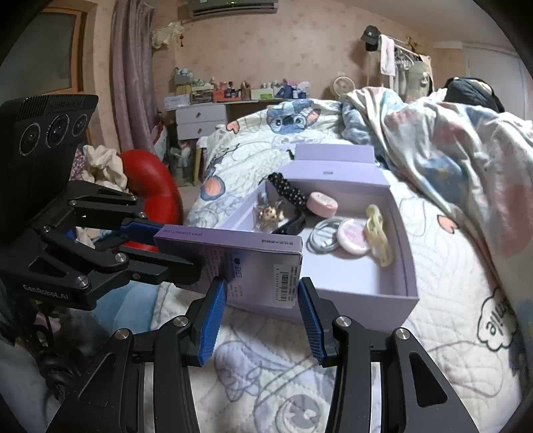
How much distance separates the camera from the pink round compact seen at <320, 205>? 0.299 m.
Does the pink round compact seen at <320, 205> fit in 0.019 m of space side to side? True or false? False.
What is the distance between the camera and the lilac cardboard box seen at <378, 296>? 0.134 m.
